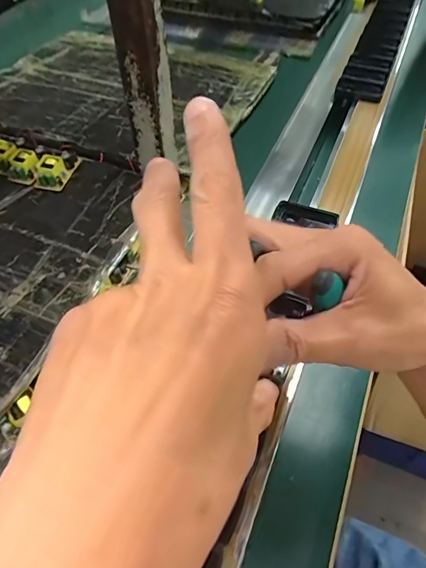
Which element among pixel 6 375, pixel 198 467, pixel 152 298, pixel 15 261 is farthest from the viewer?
pixel 15 261

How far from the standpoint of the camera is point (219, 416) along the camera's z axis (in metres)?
0.12

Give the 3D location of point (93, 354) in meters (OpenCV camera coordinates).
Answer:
(-0.037, 0.022, 0.128)

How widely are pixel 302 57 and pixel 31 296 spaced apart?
0.70 metres

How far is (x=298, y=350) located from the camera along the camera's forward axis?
0.659 ft

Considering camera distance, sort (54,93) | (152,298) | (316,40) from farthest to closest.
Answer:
(316,40)
(54,93)
(152,298)

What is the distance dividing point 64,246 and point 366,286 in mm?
353

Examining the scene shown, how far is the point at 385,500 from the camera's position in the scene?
978 millimetres

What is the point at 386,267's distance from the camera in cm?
21.8

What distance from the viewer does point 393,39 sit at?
2.300 ft

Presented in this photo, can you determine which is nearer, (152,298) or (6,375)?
(152,298)

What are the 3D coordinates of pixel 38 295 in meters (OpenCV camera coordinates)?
(-0.178, 0.011, 0.425)

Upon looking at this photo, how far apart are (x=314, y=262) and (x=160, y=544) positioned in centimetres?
14.5

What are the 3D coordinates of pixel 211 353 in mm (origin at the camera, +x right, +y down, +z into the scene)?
(0, 20, 122)

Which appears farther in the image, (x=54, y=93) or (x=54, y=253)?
(x=54, y=93)

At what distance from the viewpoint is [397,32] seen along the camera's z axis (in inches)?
28.15

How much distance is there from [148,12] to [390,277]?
34.1cm

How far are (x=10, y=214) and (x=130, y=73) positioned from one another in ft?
0.70

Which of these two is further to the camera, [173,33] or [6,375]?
[173,33]

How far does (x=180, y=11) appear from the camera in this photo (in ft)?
2.93

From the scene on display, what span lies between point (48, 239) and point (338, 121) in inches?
19.73

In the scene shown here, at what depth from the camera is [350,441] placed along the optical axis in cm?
43.1

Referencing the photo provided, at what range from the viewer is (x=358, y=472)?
1.01 meters
